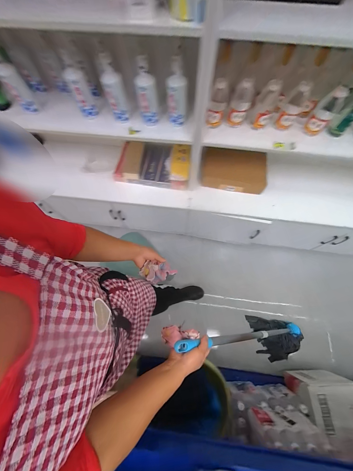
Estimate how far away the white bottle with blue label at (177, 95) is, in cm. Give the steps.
Edges: (177, 54), (176, 127)
Physical span: about 29.4 cm
Apparent span = sqrt((177 - 176)^2 + (127 - 54)^2) = 73 px
Focal length: about 180 px
Depth = focal length * physical span / apparent span = 180 * 29.4 / 73 = 72.5 cm
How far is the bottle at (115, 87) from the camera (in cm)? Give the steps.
Edges: (101, 52), (125, 122)
Physical span: about 31.3 cm
Apparent span = sqrt((125 - 101)^2 + (122 - 52)^2) = 74 px
Depth = focal length * physical span / apparent span = 180 * 31.3 / 74 = 76.1 cm
